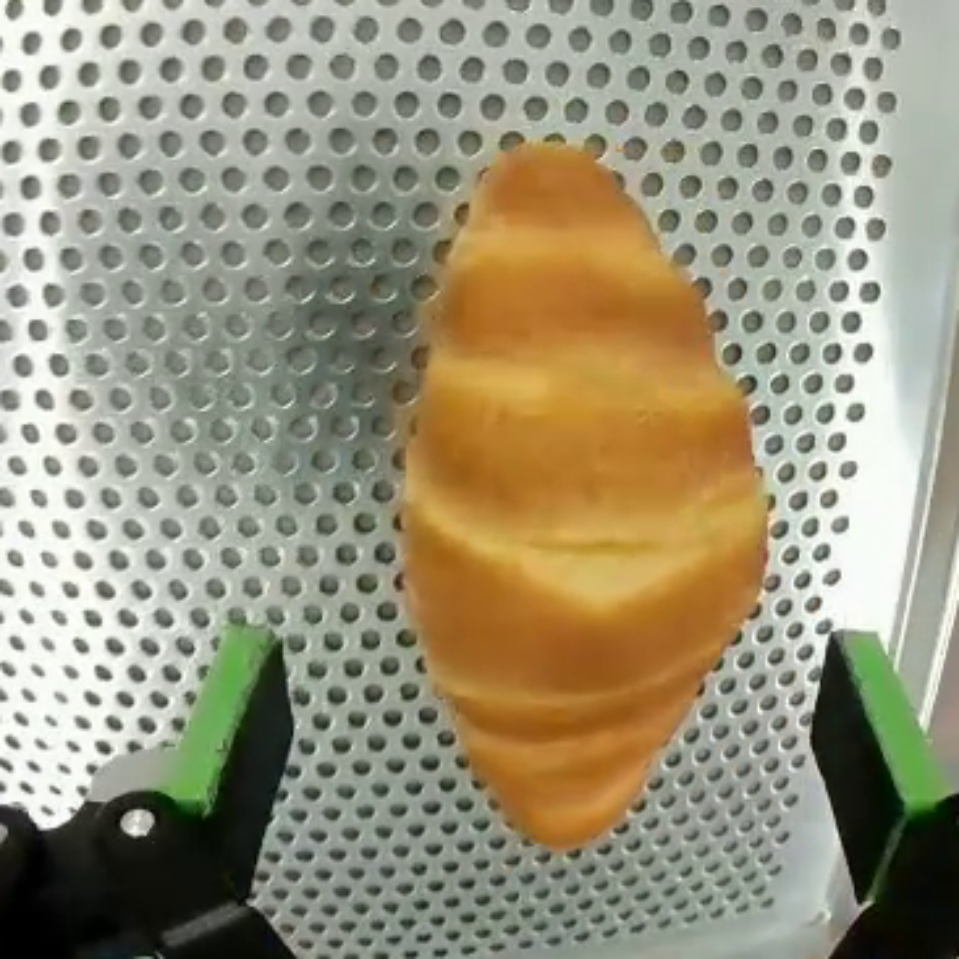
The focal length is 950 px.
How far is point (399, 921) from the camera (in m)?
0.223
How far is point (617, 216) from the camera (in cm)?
15.7
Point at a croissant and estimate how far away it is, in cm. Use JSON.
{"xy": [580, 496], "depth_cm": 15.0}
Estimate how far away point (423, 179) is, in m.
0.176
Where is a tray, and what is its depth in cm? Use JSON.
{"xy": [56, 127], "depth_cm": 15.9}
